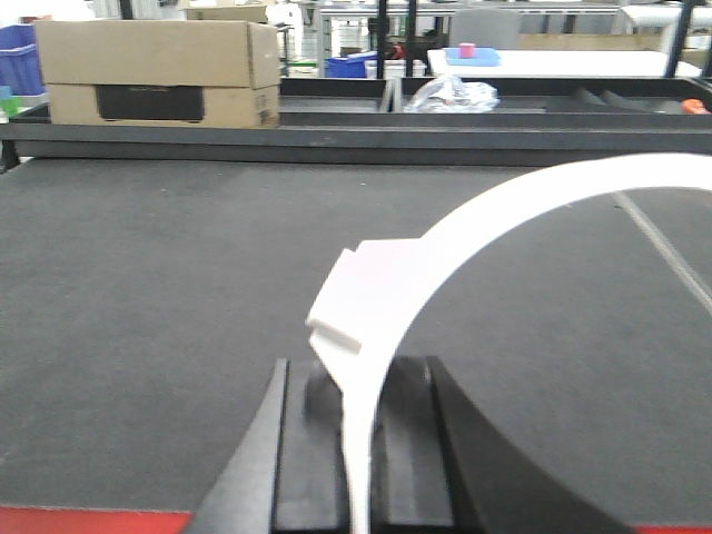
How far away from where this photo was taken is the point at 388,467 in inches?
3.18

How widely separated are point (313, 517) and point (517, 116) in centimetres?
138.8

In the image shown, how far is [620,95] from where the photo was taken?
1.965 meters

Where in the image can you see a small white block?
(362,294)

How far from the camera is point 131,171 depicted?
1211 millimetres

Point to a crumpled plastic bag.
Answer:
(452,95)

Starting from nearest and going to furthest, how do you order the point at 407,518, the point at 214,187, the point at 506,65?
1. the point at 407,518
2. the point at 214,187
3. the point at 506,65

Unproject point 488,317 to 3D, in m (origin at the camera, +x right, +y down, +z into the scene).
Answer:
(0.169, 0.087, 0.698)

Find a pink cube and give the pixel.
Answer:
(467,49)

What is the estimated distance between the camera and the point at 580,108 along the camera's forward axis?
6.160ft

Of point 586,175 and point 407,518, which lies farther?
point 586,175

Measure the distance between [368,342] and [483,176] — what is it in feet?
3.600

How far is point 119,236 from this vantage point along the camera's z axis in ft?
3.076

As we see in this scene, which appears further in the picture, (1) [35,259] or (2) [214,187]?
(2) [214,187]

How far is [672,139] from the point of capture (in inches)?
45.14

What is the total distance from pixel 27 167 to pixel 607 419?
1262 mm

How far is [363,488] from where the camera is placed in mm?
81

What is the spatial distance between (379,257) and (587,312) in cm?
65.7

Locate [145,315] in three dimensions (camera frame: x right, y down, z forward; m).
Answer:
(-0.266, 0.085, 0.703)

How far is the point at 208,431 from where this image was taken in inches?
20.64
